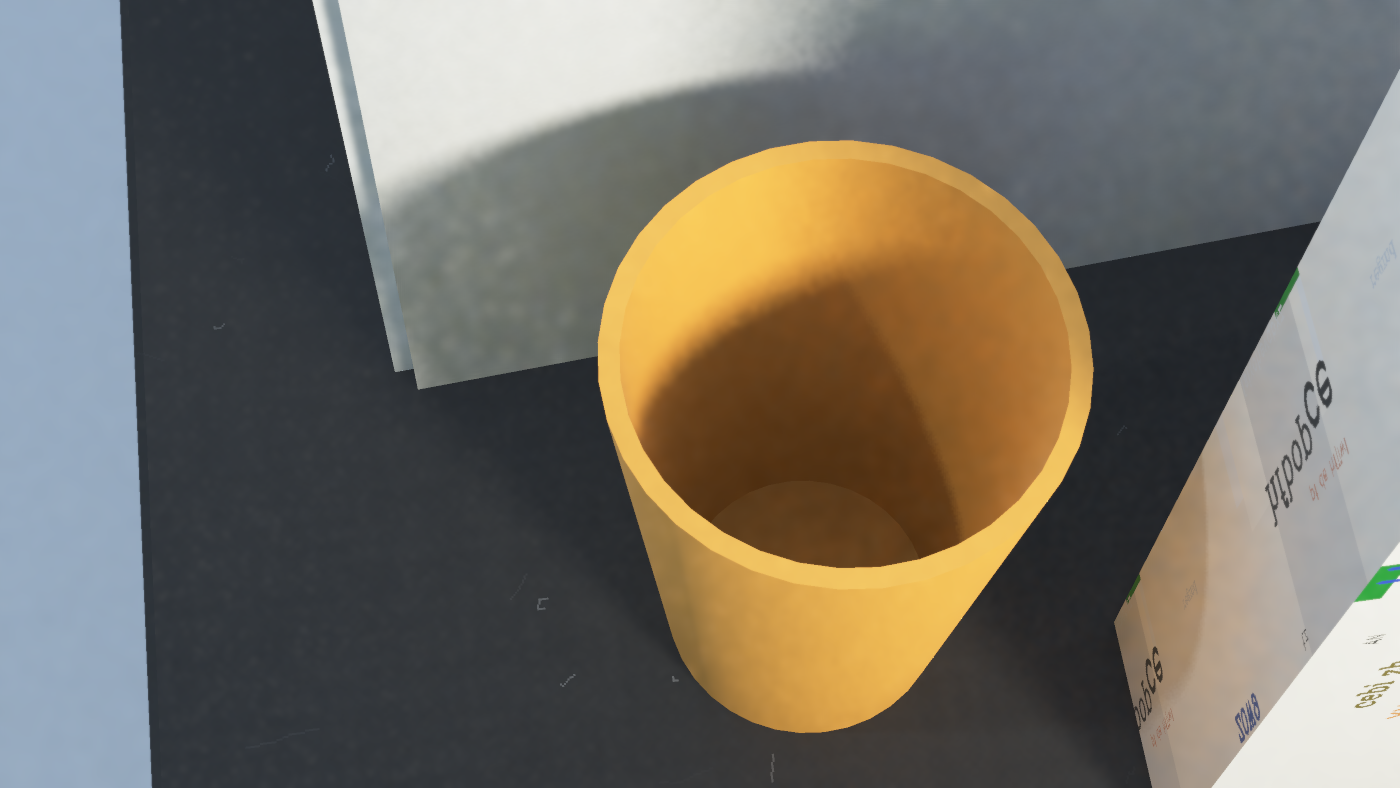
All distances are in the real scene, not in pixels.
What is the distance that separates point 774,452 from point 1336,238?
151mm

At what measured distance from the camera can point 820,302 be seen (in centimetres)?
38.8

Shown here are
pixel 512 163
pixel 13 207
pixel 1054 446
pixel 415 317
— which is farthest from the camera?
pixel 13 207

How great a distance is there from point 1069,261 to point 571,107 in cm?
12.5

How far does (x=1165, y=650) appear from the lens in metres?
0.400

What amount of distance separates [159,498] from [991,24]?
0.170 metres

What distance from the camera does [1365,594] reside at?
303 millimetres

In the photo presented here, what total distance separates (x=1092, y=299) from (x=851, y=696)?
0.102 metres

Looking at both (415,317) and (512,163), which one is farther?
(415,317)

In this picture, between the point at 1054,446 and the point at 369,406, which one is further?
the point at 369,406

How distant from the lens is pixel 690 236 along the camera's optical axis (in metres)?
0.357

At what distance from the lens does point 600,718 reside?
16.71 inches

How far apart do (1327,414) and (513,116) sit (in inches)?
5.15

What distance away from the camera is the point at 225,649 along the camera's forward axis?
0.428m

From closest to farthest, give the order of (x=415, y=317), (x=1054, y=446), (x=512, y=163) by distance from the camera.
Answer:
(x=1054, y=446)
(x=512, y=163)
(x=415, y=317)

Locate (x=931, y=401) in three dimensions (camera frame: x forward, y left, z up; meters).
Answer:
(0.400, -0.037, -0.001)

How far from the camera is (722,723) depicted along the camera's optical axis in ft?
1.393

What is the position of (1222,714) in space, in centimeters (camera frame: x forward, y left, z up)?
(37.1, -7.8, -4.8)

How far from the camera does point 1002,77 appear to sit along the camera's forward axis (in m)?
0.392

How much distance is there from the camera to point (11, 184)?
4.211ft

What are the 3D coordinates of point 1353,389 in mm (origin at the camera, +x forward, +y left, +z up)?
(295, -78, 1)

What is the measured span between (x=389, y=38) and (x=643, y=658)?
0.131 m
